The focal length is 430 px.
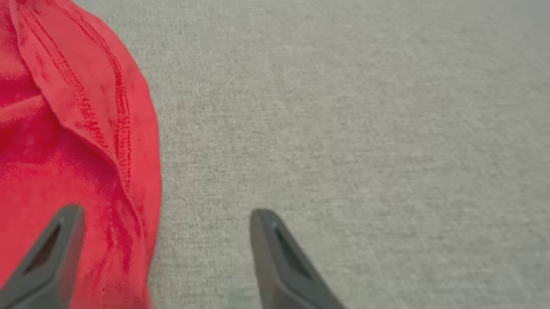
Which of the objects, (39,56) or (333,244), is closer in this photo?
(333,244)

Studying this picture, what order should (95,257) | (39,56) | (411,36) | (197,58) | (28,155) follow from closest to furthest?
(95,257) → (28,155) → (39,56) → (197,58) → (411,36)

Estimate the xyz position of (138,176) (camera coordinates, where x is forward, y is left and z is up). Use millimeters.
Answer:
(142, 47, -7)

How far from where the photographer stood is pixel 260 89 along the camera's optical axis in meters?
0.202

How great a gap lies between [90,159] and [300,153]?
8.0cm

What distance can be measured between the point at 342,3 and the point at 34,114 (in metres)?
0.214

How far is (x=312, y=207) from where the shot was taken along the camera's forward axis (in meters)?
0.153

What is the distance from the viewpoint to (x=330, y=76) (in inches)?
8.58

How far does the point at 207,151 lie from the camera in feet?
0.539

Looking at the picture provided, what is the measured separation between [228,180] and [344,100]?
0.075 m

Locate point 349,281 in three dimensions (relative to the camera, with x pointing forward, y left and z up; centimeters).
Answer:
(13.3, -2.2, -3.9)

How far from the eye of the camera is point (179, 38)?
0.231 m

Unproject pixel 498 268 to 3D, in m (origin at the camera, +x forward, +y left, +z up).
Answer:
(0.148, -0.069, -0.036)

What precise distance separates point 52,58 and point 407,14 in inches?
8.46

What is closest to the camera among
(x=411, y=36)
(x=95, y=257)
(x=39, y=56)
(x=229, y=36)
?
(x=95, y=257)

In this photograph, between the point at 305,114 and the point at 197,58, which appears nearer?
the point at 305,114

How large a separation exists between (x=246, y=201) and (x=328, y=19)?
159mm

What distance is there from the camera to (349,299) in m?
0.129

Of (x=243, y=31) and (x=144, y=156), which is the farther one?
(x=243, y=31)

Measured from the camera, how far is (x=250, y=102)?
0.192 metres

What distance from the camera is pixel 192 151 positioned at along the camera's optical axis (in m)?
0.163

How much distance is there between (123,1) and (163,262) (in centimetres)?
20.6

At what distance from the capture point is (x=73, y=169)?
13.9 cm
